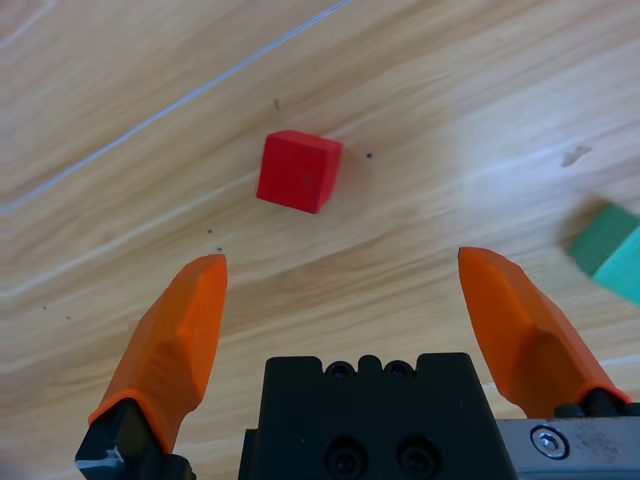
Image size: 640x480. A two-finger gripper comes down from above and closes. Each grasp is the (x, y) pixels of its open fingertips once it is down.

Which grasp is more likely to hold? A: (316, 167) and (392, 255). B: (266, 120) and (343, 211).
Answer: B

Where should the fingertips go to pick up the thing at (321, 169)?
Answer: [[261, 155], [350, 179]]

